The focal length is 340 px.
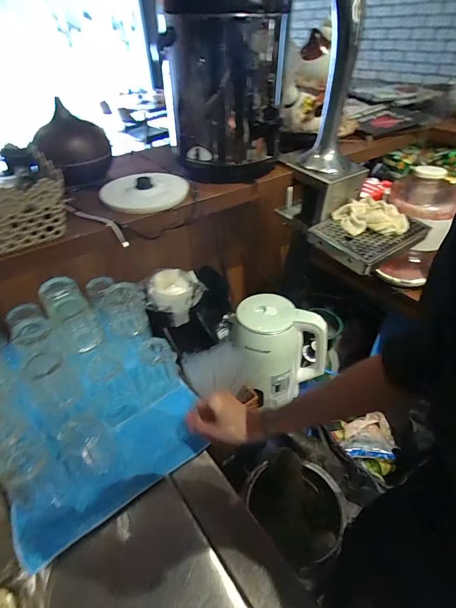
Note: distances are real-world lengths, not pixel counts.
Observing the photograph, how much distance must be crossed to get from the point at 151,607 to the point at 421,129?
4.117ft

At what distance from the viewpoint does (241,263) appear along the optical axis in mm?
1024

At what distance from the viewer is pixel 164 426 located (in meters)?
0.650

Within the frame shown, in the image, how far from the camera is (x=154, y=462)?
0.590 m

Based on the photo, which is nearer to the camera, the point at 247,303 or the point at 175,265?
the point at 247,303

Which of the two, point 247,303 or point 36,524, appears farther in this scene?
point 247,303

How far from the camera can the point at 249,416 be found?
48.8cm

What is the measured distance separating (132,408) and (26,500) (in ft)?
0.696

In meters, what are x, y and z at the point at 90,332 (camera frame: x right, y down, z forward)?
(-0.257, 0.053, 0.631)

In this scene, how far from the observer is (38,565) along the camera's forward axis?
1.562ft

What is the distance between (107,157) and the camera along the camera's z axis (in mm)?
695

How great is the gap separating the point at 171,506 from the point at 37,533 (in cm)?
19.5

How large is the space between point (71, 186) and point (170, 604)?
0.730 meters

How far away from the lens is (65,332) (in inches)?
23.08

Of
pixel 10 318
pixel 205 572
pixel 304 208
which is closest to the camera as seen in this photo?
pixel 205 572

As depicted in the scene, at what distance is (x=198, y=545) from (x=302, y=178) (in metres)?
0.709

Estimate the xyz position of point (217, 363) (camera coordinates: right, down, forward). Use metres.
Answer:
(-0.023, 0.127, 0.722)

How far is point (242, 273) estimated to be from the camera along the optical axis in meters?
1.066

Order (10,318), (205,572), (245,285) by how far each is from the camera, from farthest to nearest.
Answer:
(245,285)
(10,318)
(205,572)

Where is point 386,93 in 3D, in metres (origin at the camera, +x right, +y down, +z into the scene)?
(0.502, -0.666, 1.073)

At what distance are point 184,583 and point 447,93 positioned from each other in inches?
53.27

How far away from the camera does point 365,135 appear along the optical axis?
36.82 inches

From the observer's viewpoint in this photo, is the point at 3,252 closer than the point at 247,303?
Yes
